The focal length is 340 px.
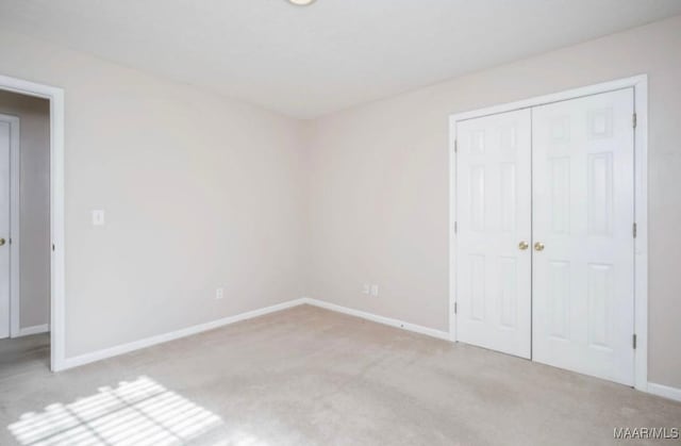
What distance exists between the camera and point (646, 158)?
7.98 ft

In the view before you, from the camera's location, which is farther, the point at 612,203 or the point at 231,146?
the point at 231,146

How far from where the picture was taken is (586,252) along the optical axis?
8.88 feet

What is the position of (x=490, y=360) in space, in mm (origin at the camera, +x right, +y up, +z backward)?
(1296, -1190, -2969)

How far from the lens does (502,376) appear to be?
2676mm

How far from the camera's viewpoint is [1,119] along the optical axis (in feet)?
11.3

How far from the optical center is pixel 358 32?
2.51 m

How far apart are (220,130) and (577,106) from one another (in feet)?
11.2

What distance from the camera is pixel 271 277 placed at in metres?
4.46

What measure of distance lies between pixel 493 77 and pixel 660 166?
57.5 inches

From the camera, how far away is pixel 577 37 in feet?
8.48

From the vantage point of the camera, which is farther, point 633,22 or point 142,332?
point 142,332

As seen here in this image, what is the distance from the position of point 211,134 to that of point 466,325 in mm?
3320

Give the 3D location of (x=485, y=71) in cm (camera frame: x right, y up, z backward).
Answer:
(134, 140, -317)

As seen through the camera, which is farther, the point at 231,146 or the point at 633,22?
the point at 231,146

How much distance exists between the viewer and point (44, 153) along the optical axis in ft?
12.1

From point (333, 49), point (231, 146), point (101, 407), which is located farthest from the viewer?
point (231, 146)

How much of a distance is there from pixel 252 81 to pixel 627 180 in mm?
3304

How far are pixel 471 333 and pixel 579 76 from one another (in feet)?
7.84

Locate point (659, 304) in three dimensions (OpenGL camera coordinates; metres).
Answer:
(2.23, -0.57, -2.40)

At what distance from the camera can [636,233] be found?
2477mm

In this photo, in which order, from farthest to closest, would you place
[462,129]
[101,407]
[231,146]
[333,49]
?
[231,146] → [462,129] → [333,49] → [101,407]

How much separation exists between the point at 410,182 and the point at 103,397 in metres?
3.21
